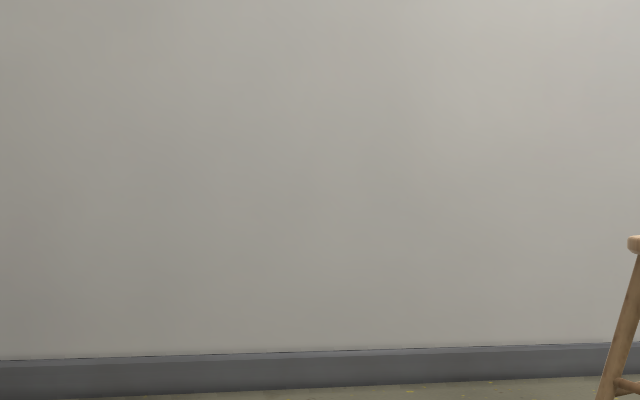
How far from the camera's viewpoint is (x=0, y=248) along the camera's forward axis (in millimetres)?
1340

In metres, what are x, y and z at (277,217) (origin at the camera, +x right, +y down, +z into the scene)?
(-0.118, 0.049, 1.477)

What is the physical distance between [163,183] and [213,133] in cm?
18.9

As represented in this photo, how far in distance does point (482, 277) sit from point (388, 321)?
31.8 centimetres

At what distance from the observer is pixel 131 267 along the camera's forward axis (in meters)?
1.402

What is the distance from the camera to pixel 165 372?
4.613 ft

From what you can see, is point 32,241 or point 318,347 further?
point 318,347

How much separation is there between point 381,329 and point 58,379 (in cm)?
86.7

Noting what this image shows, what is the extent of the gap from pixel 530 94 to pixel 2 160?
1.488m

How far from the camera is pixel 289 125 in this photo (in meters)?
1.483

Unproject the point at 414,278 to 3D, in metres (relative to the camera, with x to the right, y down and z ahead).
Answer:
(0.276, 0.230, 1.556)

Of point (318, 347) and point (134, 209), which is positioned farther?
point (318, 347)

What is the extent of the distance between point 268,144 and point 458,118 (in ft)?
1.876

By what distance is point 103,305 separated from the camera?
1.388 meters

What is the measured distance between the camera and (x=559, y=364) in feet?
5.363

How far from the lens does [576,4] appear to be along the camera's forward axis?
1.658m

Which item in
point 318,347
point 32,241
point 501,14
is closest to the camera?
point 32,241

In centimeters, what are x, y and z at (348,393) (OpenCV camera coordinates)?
(7.8, 52.7, 145.1)

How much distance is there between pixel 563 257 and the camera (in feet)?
5.419

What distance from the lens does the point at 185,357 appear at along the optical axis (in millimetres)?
1420

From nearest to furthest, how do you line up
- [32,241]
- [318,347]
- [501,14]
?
[32,241] < [318,347] < [501,14]

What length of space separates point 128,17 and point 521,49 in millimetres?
1139

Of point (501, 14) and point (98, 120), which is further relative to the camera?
point (501, 14)
